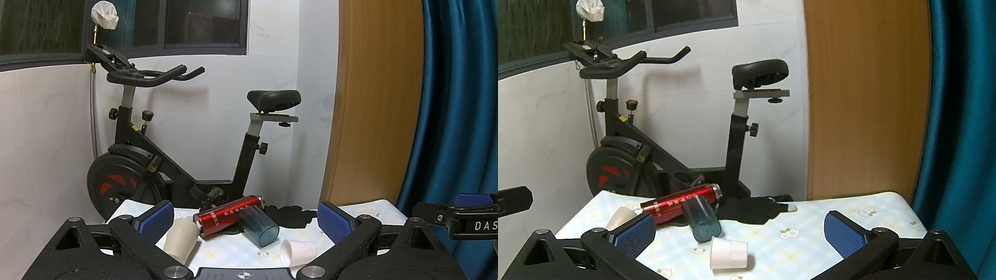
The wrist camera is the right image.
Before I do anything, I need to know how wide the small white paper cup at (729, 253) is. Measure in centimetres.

6.7 centimetres.

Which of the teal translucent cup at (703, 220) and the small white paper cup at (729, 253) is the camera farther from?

The teal translucent cup.

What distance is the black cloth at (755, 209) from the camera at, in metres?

0.609 metres.

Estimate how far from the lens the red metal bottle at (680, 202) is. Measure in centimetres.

57.8 centimetres.

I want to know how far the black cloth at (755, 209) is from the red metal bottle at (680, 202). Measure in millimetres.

182 millimetres.

